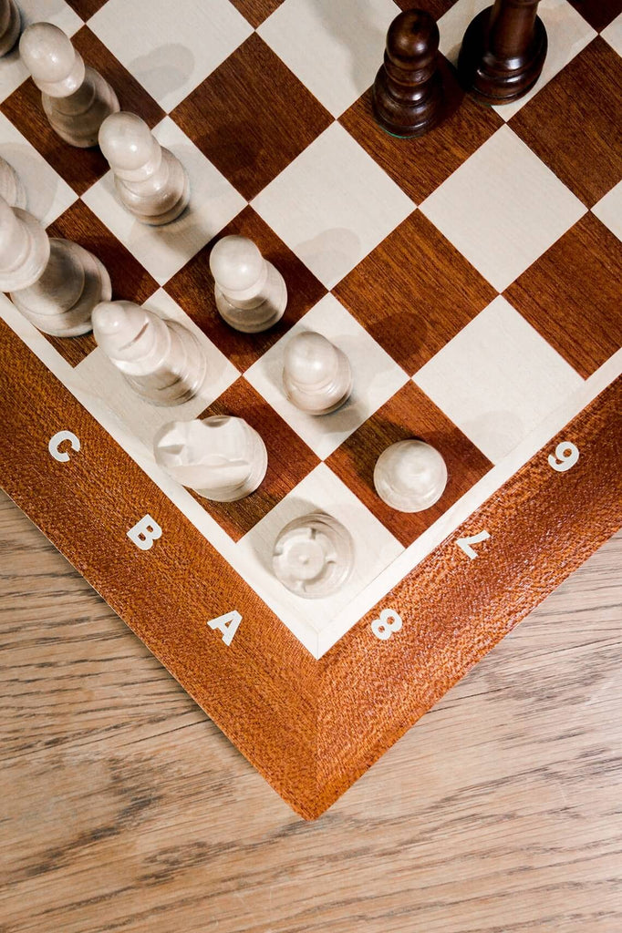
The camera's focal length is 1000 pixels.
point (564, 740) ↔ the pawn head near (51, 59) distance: 35.9 cm
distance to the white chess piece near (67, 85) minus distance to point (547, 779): -9.2 cm
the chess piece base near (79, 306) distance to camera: 39.1 cm
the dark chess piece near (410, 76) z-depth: 37.0 cm
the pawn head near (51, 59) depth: 35.8 cm
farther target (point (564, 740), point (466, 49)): Point (564, 740)
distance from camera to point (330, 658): 40.2 cm
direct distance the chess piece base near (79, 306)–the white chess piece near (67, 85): 8.1 cm
